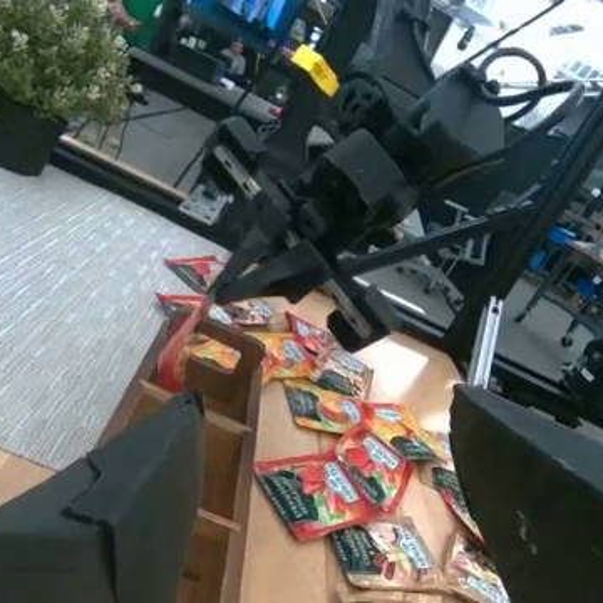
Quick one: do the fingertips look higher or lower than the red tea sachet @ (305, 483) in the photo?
Higher
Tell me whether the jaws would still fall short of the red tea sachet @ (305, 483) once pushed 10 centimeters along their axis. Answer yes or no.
Yes
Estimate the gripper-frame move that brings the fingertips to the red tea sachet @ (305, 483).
Right: 1.1 centimeters; down: 18.3 centimeters; forward: 20.9 centimeters
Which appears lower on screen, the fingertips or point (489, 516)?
Point (489, 516)
